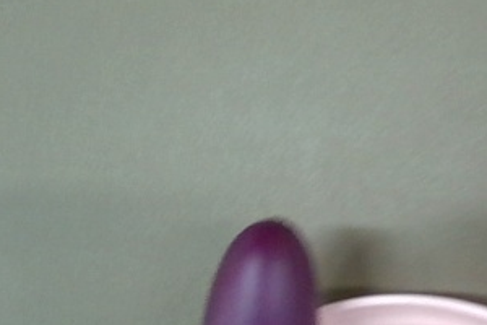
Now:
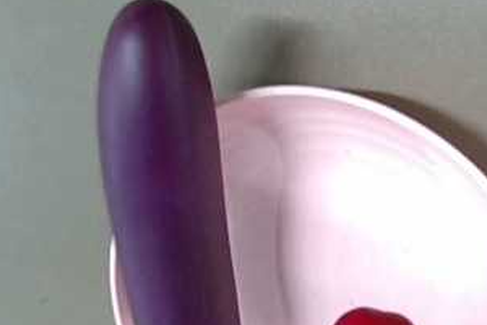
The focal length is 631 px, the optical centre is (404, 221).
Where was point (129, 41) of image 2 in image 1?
[250, 262]
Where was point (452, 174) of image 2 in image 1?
out of view
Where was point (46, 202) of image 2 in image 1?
out of view
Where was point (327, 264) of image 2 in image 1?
out of view
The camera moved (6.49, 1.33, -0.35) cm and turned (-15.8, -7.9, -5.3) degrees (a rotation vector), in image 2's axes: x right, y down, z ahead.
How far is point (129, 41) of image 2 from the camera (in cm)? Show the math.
Match in image 1: (250, 262)
Lens distortion: small
Without the rotation = (250, 262) rotated by (15.8, 7.9, 5.3) degrees = (343, 76)
Shift in x = 343 - 129 = 214 px
Pixels from centre = 343 - 404 = -61 px
Depth = (focal length * move right - pixels from centre * move ahead) / shift = (631 * 6.49 - (-61) * (-0.35)) / 214 = (4095.19 - 21.35) / 214 = 4073.84 / 214 = 19.0 cm
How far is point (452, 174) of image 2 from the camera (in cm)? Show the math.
Match in image 1: out of view, so can't triangulate
Depth ≈ 22.3 cm
